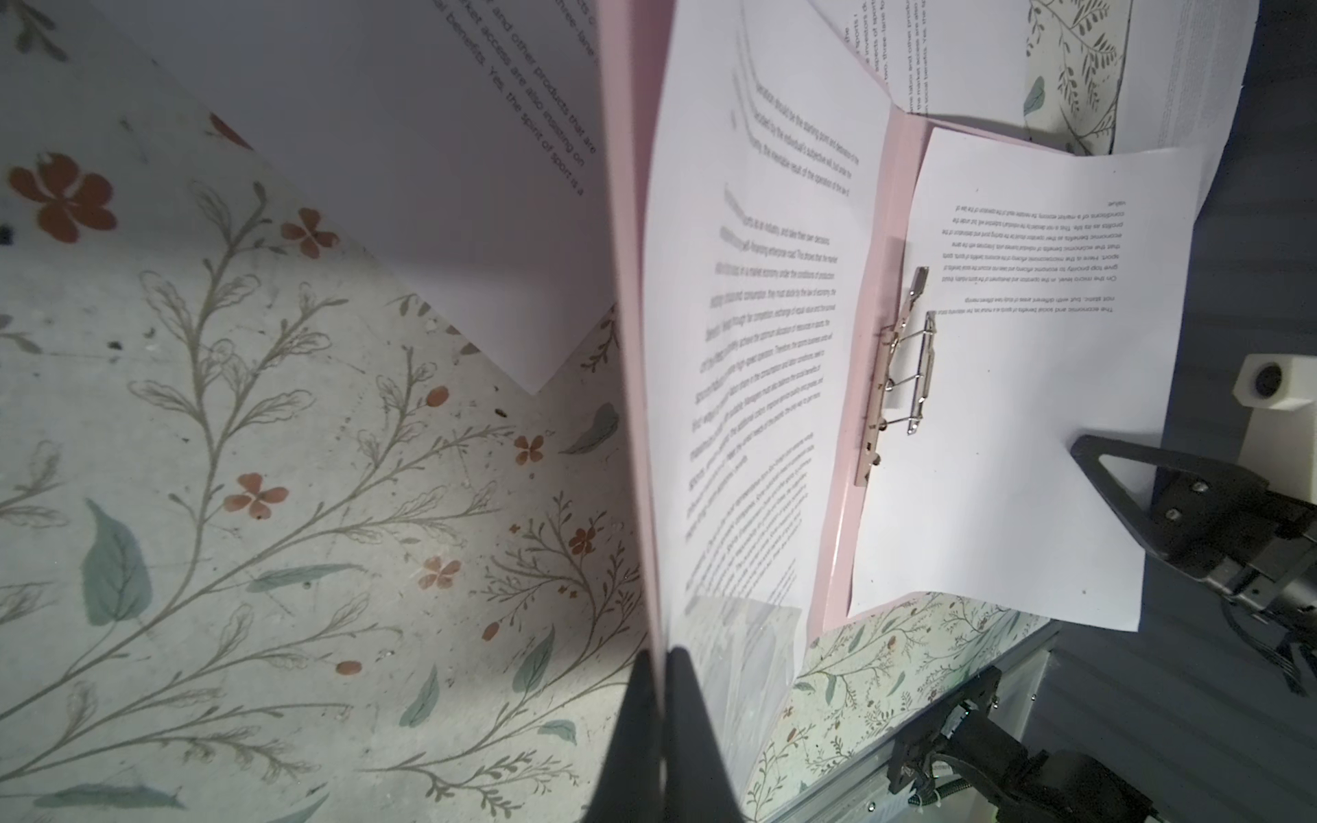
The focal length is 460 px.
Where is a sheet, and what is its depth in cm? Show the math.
Location: (1049, 238)
Endpoints: (932, 369), (1166, 402)
Span in the image = sqrt((1166 - 932)**2 + (402 - 369)**2) = 236 px
True span ~ 15.9 cm
Distance = focal length * true span / span in the image = 460 * 15.9 / 236 = 31.0 cm
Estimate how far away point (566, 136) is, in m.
0.159
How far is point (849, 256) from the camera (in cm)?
23.6
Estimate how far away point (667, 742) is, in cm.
7.0
